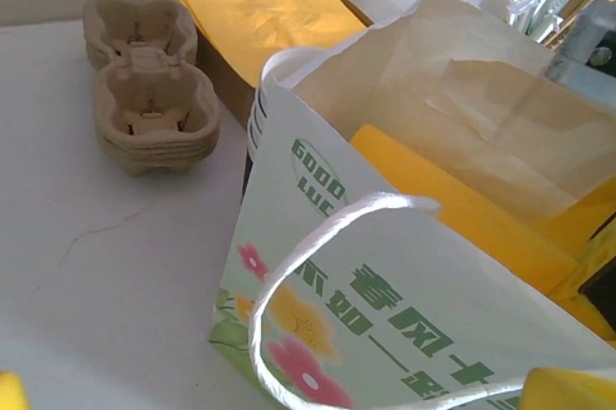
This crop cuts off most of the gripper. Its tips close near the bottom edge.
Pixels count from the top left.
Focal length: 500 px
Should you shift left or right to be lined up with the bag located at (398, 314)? right
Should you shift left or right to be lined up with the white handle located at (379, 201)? right
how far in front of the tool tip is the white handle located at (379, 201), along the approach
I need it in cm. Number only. 4.9
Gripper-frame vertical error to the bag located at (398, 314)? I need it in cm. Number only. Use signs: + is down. 4.5
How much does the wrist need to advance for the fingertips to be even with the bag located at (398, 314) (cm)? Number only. 8.5
